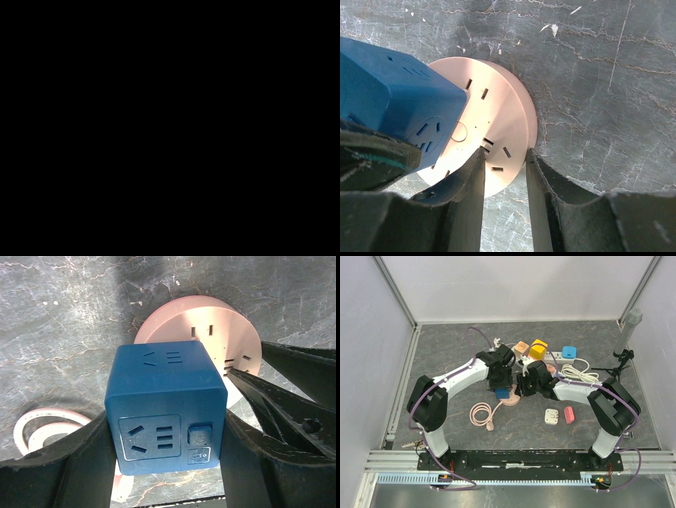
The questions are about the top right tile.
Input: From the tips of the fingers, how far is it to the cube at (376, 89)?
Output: around 3.3 in
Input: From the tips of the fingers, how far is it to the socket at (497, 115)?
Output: around 1.0 in
